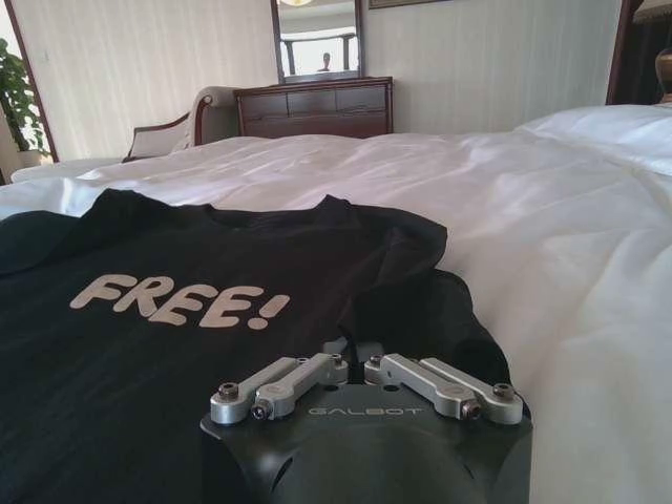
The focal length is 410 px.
point (624,236) camera distance:
0.36m
point (585,218) camera distance:
0.42m
point (646,124) camera distance:
0.80m
point (119,97) camera distance:
3.58m
point (92,64) camera distance:
3.52m
